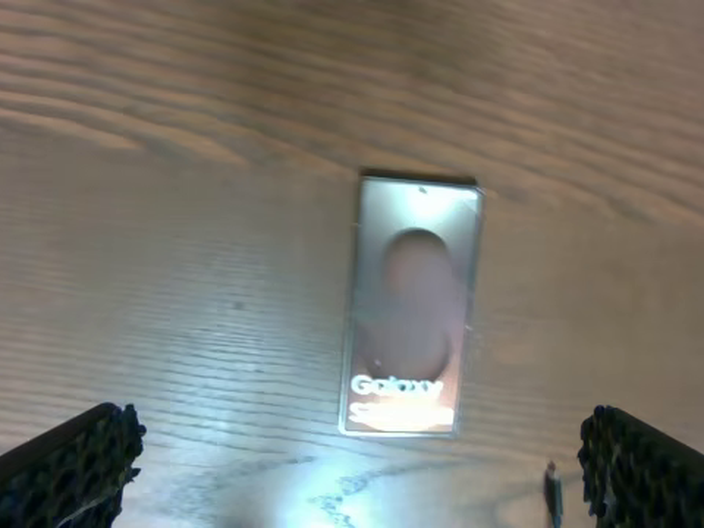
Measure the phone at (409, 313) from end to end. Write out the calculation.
Physical size ≈ 17.0 cm
Edges: (397, 434), (423, 175)
Apparent size = √((423 − 397)² + (434 − 175)²) = 260 px
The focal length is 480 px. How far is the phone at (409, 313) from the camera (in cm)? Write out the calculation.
Distance = focal length × physical size ÷ apparent size = 480 × 17.0 ÷ 260 = 31.4 cm
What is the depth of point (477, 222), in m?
0.308
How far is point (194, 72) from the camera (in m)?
0.275
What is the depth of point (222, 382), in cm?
29.8
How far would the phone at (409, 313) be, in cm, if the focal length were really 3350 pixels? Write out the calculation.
Distance = focal length × physical size ÷ apparent size = 3350 × 17.0 ÷ 260 = 219.0 cm
